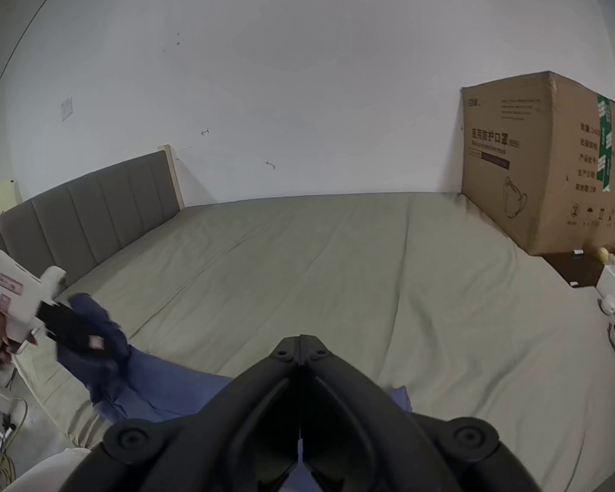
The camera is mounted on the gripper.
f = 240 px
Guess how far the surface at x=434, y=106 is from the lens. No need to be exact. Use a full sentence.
The surface at x=434, y=106 is at a depth of 87 cm.
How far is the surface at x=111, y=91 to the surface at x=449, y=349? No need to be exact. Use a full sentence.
The surface at x=449, y=349 lies at a distance from the surface at x=111, y=91 of about 202 cm.
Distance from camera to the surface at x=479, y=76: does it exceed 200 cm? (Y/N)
N.
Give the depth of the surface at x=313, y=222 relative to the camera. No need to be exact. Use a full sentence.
Along the camera's viewing axis, the surface at x=313, y=222 is 83 cm out.
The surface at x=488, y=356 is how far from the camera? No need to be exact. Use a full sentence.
From the viewpoint of this photo, the surface at x=488, y=356 is 29 cm away.
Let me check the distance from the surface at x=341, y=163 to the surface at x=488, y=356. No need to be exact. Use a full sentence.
The segment joining the surface at x=341, y=163 and the surface at x=488, y=356 has a length of 97 cm.
